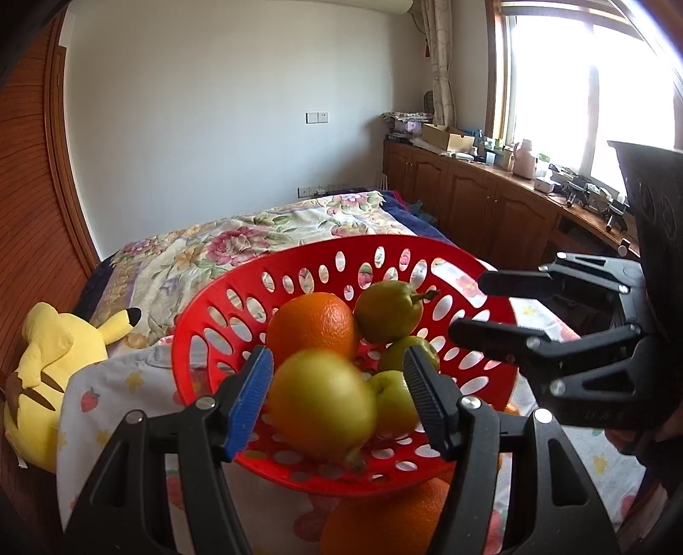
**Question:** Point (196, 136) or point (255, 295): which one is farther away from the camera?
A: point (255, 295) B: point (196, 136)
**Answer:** B

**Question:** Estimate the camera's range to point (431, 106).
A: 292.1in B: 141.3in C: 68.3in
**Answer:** C

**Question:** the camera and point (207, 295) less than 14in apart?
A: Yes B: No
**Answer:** A

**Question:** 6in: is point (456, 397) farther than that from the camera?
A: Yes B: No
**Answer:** B

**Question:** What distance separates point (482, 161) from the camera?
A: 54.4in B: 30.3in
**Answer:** A

